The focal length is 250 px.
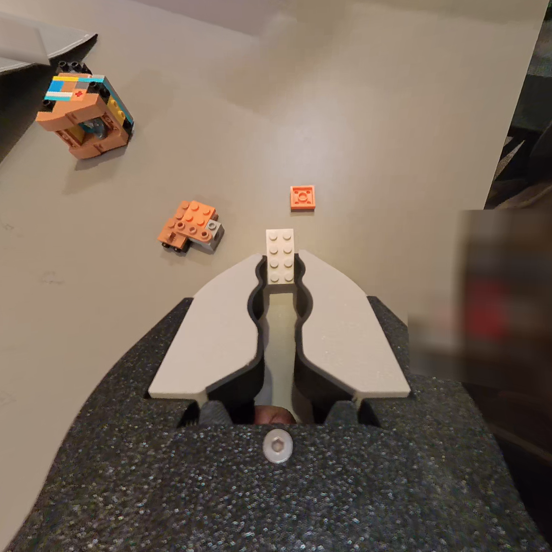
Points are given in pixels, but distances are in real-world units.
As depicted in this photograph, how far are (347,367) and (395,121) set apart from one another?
0.649 ft

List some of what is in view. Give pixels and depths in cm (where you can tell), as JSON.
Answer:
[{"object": "grey table", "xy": [338, 102], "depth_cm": 19.4}, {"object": "white two-by-four plate", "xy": [280, 252], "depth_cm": 14.6}, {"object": "larger multicoloured build", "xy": [85, 114], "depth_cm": 15.8}, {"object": "grey flat sheet", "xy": [18, 50]}, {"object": "small orange square plate", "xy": [302, 197], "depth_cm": 16.9}]

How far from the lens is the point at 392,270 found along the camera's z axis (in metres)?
0.156

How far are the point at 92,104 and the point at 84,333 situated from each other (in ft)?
0.453

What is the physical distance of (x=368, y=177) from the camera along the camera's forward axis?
0.175m

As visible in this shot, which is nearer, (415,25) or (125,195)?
(125,195)

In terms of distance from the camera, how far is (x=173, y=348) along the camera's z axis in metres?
0.076

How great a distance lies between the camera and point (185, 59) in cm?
21.1

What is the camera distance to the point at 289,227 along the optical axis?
16.6cm

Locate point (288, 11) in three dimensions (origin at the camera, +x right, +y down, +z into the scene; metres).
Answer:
(0.012, -0.237, 0.225)

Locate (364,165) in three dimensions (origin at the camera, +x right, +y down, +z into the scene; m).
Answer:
(0.063, -0.078, 0.178)

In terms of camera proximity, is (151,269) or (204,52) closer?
(151,269)

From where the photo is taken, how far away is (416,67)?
20.2 centimetres

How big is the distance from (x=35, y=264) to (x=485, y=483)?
228 mm

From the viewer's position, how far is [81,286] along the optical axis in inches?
6.23

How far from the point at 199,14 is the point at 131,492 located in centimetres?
33.0

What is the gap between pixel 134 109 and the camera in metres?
0.197

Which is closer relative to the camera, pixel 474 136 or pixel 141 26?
pixel 474 136
